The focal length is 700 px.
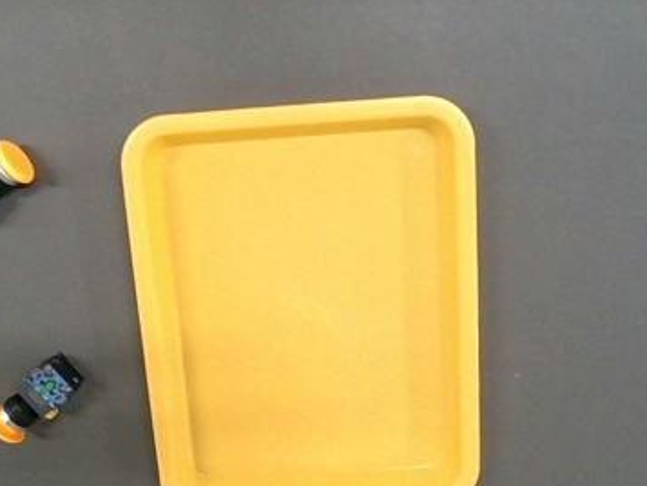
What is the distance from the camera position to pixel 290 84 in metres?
0.55

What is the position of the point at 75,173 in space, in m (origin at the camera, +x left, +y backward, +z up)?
(0.202, -0.559, 0.056)

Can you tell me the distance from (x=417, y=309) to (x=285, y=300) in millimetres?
108

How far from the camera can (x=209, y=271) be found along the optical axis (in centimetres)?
56.9

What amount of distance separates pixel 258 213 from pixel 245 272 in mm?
50

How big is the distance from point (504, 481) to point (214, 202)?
34.3cm

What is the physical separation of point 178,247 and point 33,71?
0.18 meters

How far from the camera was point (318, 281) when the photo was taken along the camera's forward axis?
0.57m

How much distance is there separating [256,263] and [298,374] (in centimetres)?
10.0

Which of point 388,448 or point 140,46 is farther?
point 388,448

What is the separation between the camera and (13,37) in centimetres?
54.1

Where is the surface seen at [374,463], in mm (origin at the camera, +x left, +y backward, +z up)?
(-43, -597, -190)

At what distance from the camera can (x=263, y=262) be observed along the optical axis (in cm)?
56.8

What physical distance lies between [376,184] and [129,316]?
0.23 metres

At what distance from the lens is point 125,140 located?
555mm

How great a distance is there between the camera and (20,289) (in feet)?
1.88

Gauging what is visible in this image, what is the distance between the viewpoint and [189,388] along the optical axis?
0.58 meters

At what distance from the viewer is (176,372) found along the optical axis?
0.57m

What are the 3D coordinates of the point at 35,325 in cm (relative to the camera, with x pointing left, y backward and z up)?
(24.6, -57.9, -7.0)

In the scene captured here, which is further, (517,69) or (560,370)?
(560,370)
